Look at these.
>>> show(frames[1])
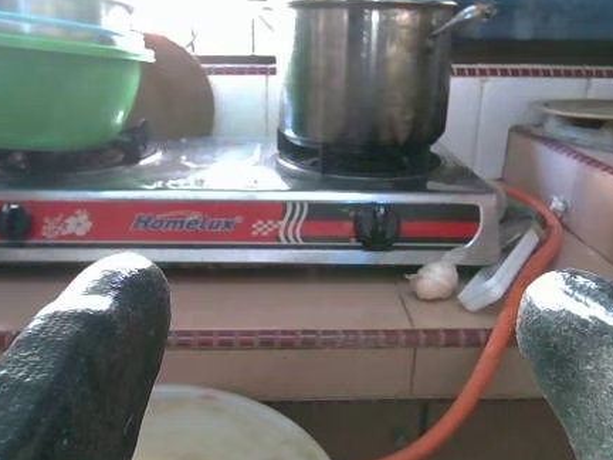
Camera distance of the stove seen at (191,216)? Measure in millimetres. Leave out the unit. 606
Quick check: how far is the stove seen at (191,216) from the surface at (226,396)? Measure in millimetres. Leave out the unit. 196
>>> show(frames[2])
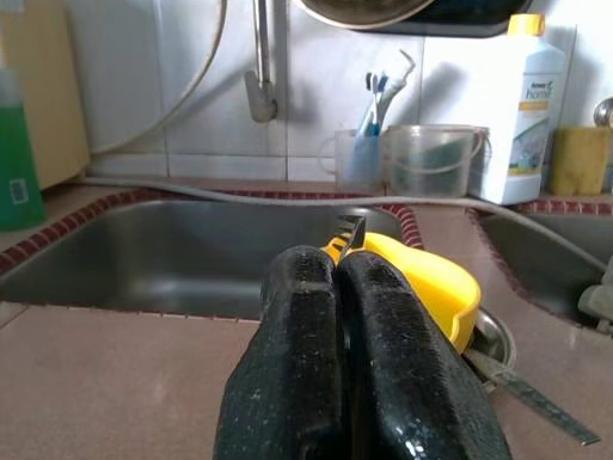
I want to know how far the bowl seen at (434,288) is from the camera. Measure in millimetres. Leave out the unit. 304
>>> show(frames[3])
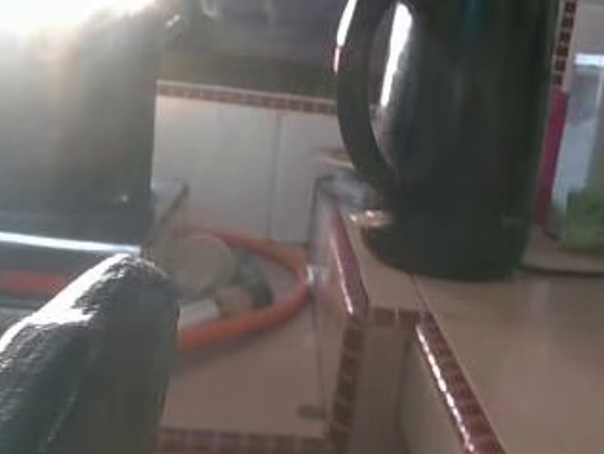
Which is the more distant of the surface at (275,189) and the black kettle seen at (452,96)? surface at (275,189)
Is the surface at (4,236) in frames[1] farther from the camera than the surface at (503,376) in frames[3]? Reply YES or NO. YES
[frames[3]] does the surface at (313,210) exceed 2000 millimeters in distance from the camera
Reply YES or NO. NO
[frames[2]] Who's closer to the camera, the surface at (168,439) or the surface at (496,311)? surface at (168,439)
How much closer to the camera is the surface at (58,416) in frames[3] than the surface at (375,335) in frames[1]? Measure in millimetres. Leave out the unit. 453
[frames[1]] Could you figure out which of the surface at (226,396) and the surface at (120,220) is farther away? surface at (120,220)
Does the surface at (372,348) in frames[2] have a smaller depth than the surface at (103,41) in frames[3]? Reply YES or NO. YES
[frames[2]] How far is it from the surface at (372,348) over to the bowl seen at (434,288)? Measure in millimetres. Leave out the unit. 249
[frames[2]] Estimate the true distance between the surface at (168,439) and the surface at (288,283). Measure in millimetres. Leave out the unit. 203
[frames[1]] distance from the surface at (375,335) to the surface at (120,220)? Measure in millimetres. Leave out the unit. 291
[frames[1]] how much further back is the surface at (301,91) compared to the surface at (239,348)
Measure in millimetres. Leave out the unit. 173
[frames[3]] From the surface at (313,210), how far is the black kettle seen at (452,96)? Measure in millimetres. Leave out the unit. 430
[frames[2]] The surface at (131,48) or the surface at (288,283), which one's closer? surface at (288,283)
